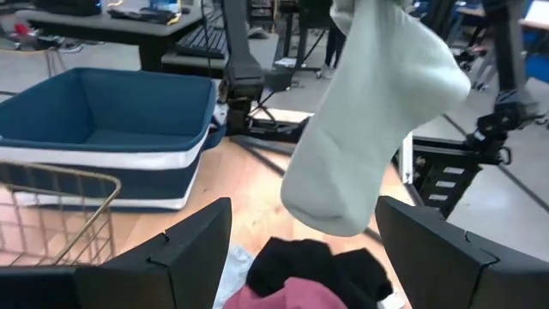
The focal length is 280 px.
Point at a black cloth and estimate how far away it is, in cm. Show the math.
Pixel: (349, 271)
Endpoints: (252, 264), (389, 281)
Apparent size = sqrt((389 - 252)^2 + (281 - 264)^2) = 138 px
True size: about 16.5 cm
Depth = focal length * true size / apparent size = 280 * 16.5 / 138 = 33.5 cm
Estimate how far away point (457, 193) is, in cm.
71.1
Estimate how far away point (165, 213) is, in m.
0.433
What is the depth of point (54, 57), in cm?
100.5
